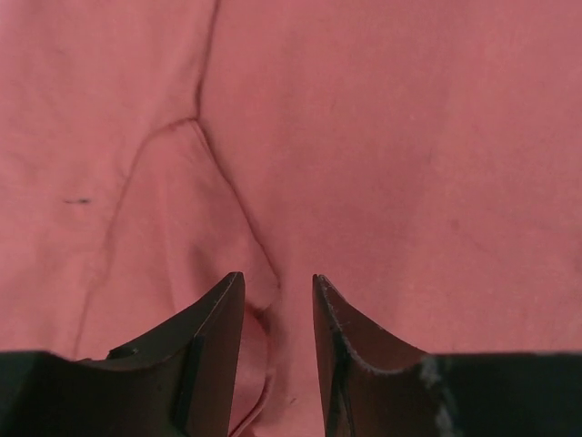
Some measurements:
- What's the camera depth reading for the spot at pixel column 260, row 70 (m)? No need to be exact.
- 0.19 m
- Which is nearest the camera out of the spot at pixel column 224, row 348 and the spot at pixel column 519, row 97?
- The spot at pixel column 224, row 348
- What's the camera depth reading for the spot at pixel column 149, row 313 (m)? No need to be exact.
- 0.22 m
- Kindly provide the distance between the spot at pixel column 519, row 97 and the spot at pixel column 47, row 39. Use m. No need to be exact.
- 0.25 m
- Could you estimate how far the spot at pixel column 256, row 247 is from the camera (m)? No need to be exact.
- 0.21 m
